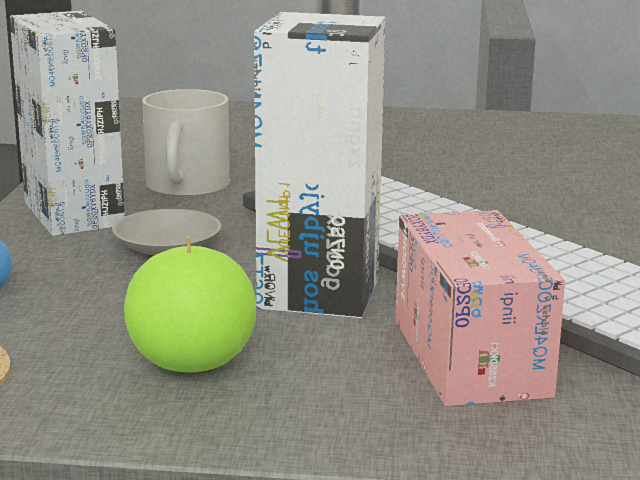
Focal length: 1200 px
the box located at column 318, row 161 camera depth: 31 inches.
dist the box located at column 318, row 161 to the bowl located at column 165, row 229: 9 inches.
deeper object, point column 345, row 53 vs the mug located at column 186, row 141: The mug located at column 186, row 141.
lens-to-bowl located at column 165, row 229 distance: 38 inches.
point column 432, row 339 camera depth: 29 inches.
